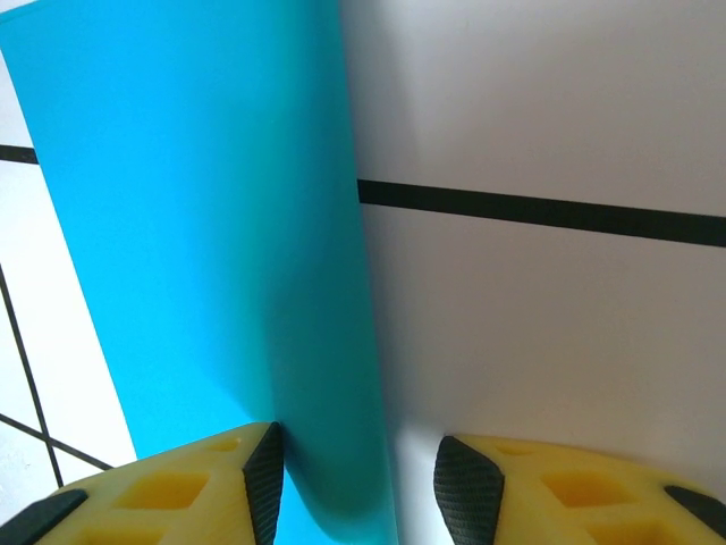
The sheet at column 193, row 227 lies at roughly 8.3 cm from the camera.
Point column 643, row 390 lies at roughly 6.2 cm from the camera.
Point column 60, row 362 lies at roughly 12.4 cm from the camera.
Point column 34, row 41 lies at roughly 8.4 cm from the camera.
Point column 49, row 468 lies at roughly 15.3 cm from the camera.
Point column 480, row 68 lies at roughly 5.6 cm from the camera.
